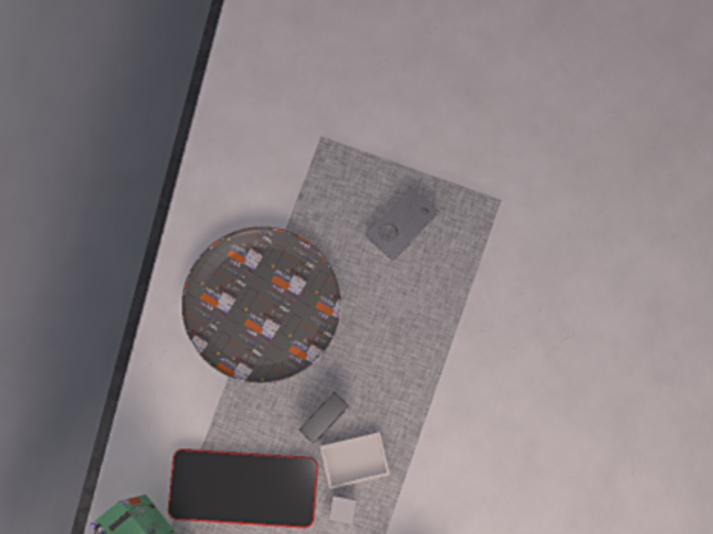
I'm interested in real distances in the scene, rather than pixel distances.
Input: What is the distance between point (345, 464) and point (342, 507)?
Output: 4.9 centimetres.
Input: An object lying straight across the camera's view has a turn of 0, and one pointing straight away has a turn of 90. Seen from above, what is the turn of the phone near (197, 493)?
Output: 4 deg.
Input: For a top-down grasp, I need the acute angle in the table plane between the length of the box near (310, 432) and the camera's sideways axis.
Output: 47 deg.
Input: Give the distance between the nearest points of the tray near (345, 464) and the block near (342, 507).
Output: 0.8 centimetres.
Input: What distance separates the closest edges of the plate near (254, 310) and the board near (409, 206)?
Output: 5.2 centimetres.
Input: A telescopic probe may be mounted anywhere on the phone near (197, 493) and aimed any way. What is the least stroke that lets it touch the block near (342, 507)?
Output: 1.5 centimetres.
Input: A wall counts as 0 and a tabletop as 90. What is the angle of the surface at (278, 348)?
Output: 90 deg.
